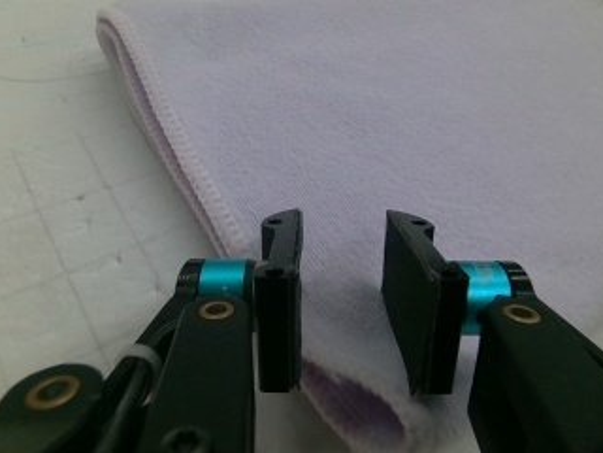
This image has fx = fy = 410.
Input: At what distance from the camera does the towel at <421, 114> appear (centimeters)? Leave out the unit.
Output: 19.4
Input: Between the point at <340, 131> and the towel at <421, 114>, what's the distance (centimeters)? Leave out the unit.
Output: 4.7
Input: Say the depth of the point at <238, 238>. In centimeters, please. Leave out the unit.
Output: 10.6
